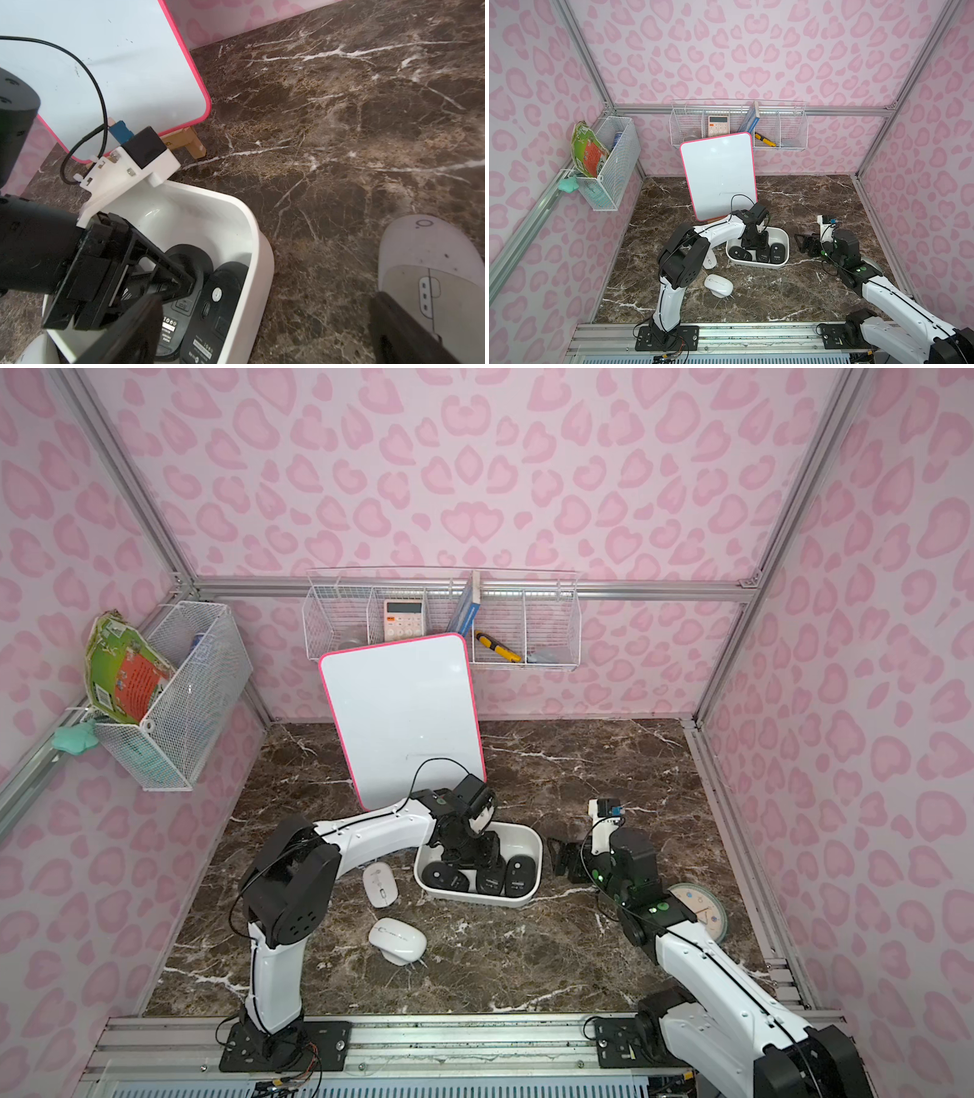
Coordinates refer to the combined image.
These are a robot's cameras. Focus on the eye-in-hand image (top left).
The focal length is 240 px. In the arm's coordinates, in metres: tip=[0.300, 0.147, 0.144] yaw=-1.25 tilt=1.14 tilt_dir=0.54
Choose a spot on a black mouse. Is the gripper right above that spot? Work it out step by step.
Black mouse: pixel (189, 255)
Going straight down, the gripper lands at: (330, 335)
Error right in the image ≈ -0.124 m
Error up in the image ≈ 0.062 m
Image right, in the arm's axes = (cos(yaw), sin(yaw)) = (cos(-1.25), sin(-1.25)) = (0.315, -0.949)
Image up, in the arm's axes = (-sin(yaw), cos(yaw)) = (0.949, 0.315)
Move = error right · image right + error up · image up = -0.124 · (0.315, -0.949) + 0.062 · (0.949, 0.315) = (0.020, 0.137) m
Target = tip + move = (0.300, 0.147) + (0.020, 0.137) = (0.320, 0.284) m
Length of the move = √(0.020² + 0.137²) = 0.138 m
Lined up (within 0.02 m)? 0.138 ≥ 0.02, so no
